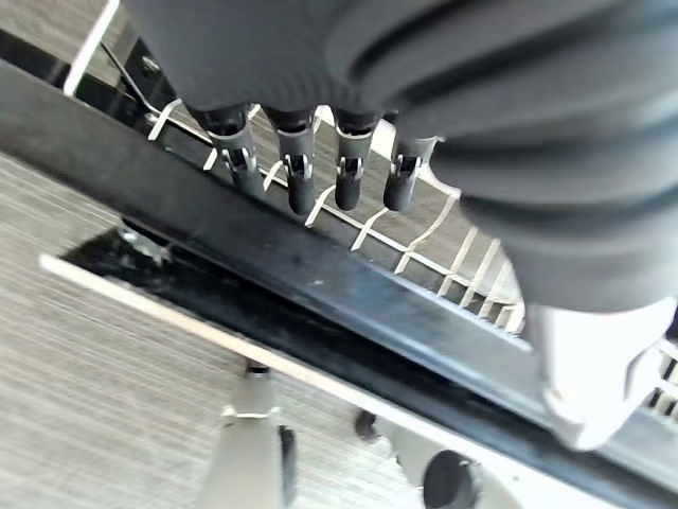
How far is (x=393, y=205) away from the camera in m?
0.16

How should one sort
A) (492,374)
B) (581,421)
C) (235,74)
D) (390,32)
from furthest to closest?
(492,374) → (581,421) → (235,74) → (390,32)

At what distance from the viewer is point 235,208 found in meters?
0.13

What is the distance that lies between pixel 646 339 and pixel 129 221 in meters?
0.17

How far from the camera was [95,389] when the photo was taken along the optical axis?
0.65 m

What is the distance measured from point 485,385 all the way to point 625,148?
4.74 inches

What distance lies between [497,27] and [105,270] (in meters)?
0.14

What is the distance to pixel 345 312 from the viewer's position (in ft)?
0.44

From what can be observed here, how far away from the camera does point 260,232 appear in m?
0.13

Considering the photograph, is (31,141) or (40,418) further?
(40,418)

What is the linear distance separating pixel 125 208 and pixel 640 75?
141mm

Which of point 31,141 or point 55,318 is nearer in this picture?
point 31,141

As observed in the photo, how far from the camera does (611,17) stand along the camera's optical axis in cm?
3.3

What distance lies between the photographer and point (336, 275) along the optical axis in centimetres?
13.5

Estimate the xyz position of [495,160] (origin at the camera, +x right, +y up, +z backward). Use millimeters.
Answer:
(22, 16, -47)

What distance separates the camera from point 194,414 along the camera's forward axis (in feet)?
2.21

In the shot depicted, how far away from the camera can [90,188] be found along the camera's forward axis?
120 millimetres

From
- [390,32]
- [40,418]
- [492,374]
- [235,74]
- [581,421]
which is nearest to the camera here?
[390,32]

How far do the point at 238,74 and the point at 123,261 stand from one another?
8.6 cm

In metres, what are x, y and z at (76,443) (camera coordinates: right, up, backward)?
(-0.516, -0.337, -0.641)

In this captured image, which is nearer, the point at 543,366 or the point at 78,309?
the point at 543,366

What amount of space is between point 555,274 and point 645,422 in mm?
165

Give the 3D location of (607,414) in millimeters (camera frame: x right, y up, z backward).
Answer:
(83, -44, -101)
